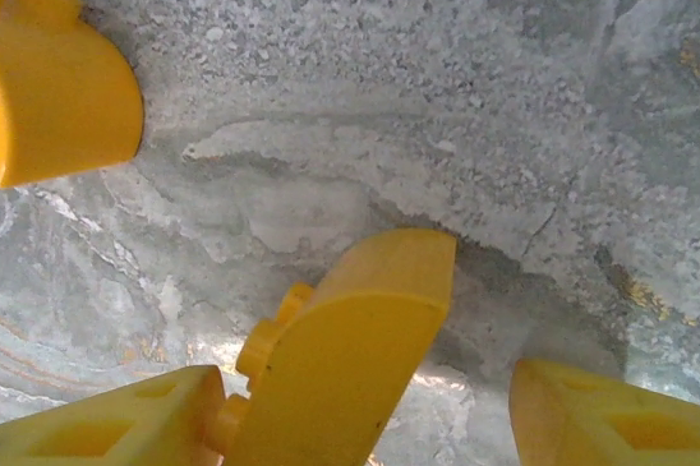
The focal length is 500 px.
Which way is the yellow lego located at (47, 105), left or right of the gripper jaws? Left.
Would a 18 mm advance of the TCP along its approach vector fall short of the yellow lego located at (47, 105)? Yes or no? No.
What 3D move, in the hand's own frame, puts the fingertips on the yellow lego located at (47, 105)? Left 50 mm, then up 52 mm, then forward 7 mm.
